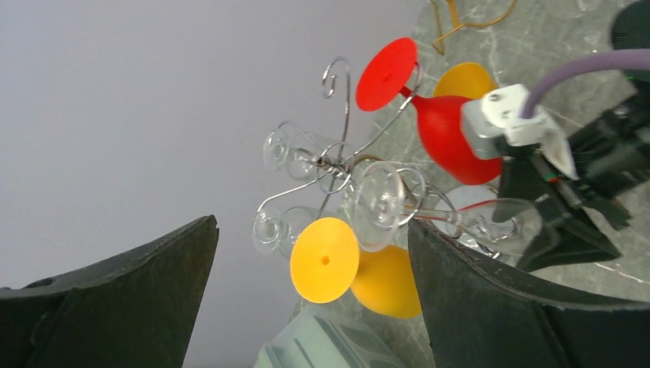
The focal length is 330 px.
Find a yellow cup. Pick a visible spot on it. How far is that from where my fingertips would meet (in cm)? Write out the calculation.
Where the fingertips would meet: pixel (310, 225), depth ≈ 14.9 cm
Yellow cup: pixel (466, 80), depth ≈ 45.7 cm
Forward = object depth - fingertip depth = 45.7 - 14.9 = 30.8 cm
Right of the fingertips ≈ 20.4 cm
Down from the fingertips ≈ -16.3 cm
Total distance = √(forward² + right² + down²) = √(30.8² + 20.4² + (-16.3)²) = 40.4 cm
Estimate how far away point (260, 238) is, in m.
0.375
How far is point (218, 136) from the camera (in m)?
0.609
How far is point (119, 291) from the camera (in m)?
0.079
